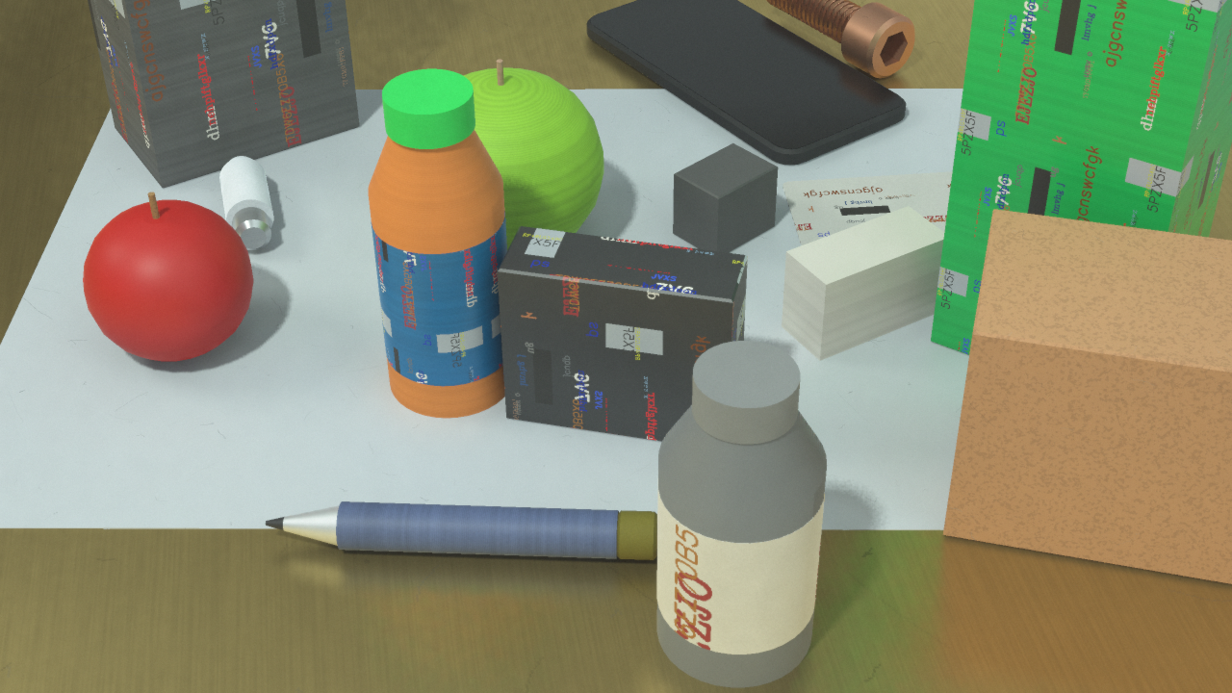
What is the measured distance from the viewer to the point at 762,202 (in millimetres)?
715

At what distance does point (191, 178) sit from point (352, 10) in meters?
0.166

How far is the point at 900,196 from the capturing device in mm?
745

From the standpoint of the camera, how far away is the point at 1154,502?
554 mm

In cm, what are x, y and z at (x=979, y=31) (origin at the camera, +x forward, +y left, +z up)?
(58.4, -12.1, 10.5)

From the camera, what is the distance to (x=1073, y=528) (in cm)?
56.8

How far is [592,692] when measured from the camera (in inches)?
21.02

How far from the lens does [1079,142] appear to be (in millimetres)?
586

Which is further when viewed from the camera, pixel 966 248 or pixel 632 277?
pixel 966 248

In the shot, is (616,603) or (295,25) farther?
(295,25)

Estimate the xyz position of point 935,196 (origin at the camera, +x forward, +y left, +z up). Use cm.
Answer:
(74.5, -13.5, 6.3)

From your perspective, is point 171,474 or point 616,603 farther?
point 171,474

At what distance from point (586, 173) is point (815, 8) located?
0.215m

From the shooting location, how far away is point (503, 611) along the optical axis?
0.560 metres

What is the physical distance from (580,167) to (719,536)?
223 millimetres

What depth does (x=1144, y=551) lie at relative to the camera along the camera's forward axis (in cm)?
56.6

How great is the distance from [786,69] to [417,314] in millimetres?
282
